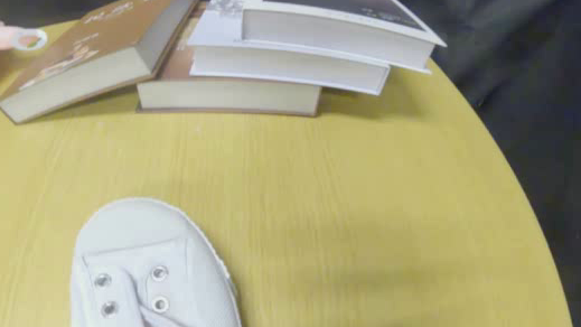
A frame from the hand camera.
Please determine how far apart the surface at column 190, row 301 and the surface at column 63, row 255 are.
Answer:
roughly 12.4 cm
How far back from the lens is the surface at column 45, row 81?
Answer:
28.1 cm or so.
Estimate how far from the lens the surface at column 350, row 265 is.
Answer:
The depth is 24.0 cm.
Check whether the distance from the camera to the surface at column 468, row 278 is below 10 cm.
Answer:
no
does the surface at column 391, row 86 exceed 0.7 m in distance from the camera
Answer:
no
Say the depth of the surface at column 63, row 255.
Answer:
Around 21.7 cm.
